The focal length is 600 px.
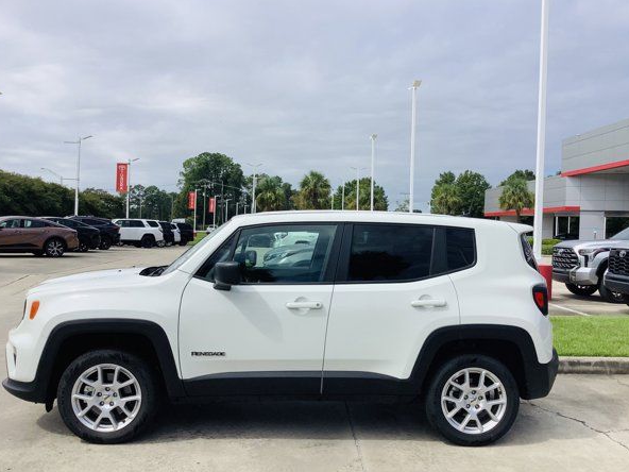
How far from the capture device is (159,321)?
14.2 ft

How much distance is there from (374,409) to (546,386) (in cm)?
155

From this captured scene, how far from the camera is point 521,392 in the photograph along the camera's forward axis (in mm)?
4690

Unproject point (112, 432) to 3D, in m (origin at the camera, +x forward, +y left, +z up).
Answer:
(4.39, 1.47, -1.43)

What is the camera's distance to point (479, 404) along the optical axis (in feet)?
14.9

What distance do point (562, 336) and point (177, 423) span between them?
206 inches

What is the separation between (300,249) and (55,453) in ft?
7.42

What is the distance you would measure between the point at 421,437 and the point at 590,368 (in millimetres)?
3085

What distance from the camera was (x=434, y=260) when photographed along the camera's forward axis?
4.61 meters

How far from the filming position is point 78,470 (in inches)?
155

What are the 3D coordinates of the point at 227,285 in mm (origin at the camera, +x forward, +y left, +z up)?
(4314, 620, -354)

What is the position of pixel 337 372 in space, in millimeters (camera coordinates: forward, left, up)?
(4413, -167, -999)

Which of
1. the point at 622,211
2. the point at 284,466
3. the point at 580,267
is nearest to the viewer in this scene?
the point at 284,466

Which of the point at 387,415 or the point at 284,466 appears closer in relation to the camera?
the point at 284,466

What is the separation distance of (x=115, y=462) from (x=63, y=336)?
960 mm

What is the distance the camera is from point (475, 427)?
14.9 ft

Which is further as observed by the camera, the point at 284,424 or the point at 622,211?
the point at 622,211

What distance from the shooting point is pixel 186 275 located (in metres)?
4.44

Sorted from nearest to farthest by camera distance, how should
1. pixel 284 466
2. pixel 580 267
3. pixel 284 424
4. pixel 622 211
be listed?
pixel 284 466 → pixel 284 424 → pixel 580 267 → pixel 622 211

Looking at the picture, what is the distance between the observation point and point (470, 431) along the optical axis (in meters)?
4.52

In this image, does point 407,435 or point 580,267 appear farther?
point 580,267

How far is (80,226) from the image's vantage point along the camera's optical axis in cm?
2860

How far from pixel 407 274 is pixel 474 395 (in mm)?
1039
